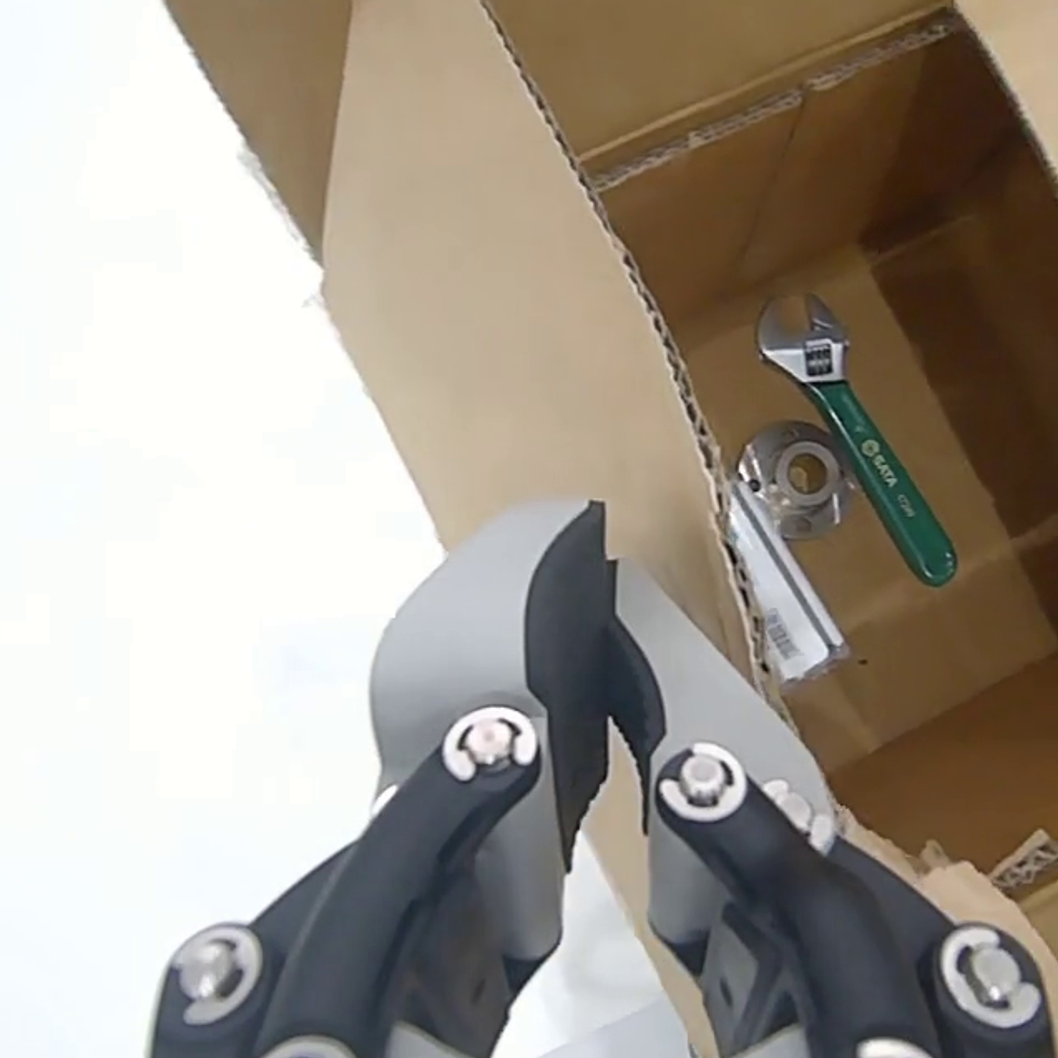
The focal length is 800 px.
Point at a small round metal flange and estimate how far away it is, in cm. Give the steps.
Position in the image: (796, 479)
Edge pixels: (771, 426), (826, 532)
Apparent size = sqrt((826 - 771)^2 + (532 - 426)^2) = 119 px
True size ≈ 5.7 cm
Distance = focal length * true size / apparent size = 800 * 5.7 / 119 = 38.3 cm
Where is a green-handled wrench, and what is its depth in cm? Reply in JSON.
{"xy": [859, 455], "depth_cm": 37.1}
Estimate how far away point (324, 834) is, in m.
0.36
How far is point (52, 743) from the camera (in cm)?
35.7
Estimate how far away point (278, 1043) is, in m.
0.06
